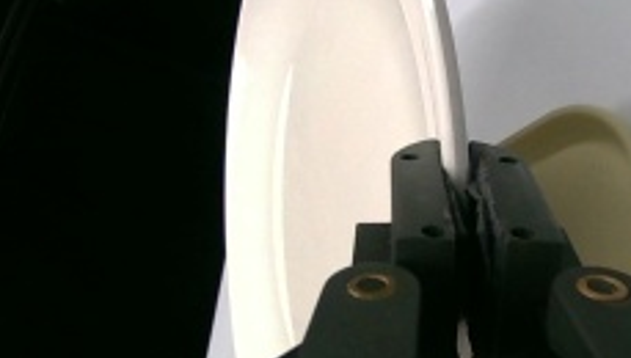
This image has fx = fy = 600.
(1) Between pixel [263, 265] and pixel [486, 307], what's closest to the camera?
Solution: pixel [486, 307]
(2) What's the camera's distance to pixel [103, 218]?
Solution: roughly 1.291 m
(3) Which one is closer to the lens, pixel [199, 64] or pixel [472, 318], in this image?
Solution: pixel [472, 318]
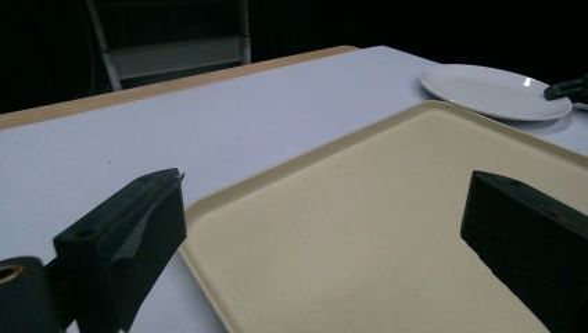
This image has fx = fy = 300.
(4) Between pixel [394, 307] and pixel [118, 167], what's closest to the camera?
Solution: pixel [394, 307]
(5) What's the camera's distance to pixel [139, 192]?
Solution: roughly 0.074 m
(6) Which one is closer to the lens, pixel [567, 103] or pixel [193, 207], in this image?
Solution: pixel [193, 207]
